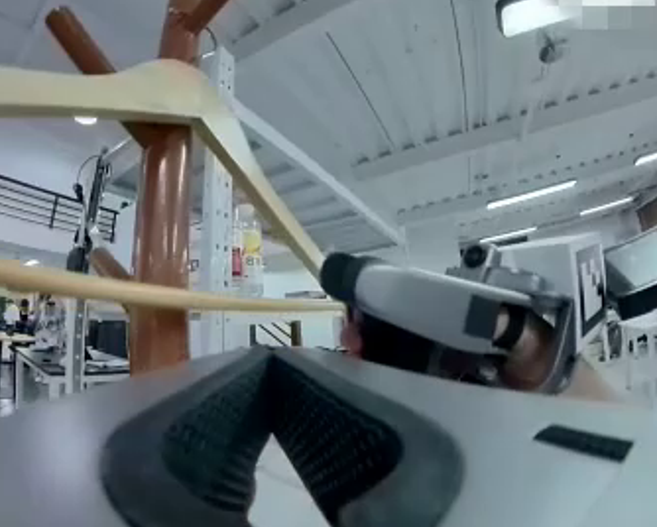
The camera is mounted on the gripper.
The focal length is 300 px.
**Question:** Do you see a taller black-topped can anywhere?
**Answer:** no

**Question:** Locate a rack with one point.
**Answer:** (162,240)

